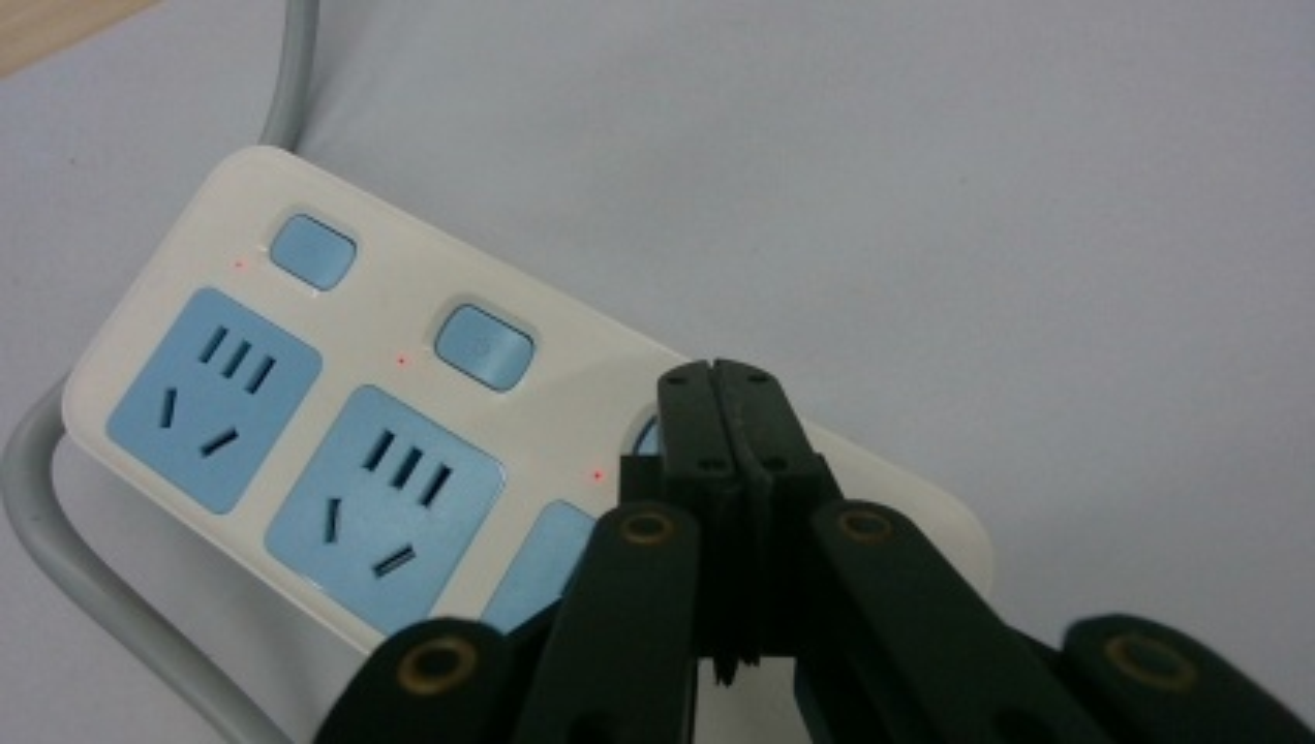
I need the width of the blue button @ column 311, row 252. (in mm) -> 11 millimetres
